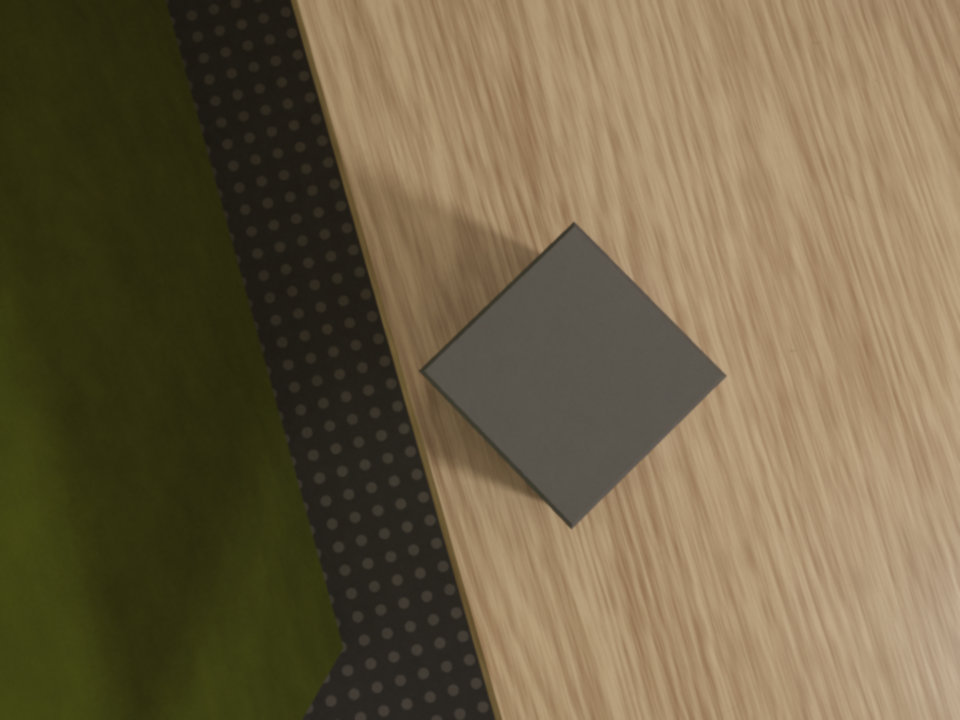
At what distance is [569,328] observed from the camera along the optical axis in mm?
192

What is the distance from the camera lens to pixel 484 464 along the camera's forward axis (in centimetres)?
24.0

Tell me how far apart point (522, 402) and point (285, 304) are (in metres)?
0.81

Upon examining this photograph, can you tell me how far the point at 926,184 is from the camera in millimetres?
246

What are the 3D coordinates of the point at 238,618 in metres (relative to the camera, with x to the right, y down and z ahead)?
(-0.187, 0.200, 0.637)

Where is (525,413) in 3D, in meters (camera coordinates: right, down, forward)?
(0.011, 0.012, 0.190)

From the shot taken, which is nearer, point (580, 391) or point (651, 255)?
point (580, 391)

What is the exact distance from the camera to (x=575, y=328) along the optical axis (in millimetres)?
192

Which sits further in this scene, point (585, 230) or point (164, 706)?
point (164, 706)

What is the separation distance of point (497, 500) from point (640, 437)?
2.49 inches

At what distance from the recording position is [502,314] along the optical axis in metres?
0.19

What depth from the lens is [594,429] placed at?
0.19 meters

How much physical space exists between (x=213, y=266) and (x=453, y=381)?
2.389ft

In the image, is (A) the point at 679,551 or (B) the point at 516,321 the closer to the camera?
(B) the point at 516,321

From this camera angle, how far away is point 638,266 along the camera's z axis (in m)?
0.24

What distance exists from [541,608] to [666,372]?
0.09 m

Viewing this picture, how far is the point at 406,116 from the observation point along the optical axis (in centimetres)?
24.7
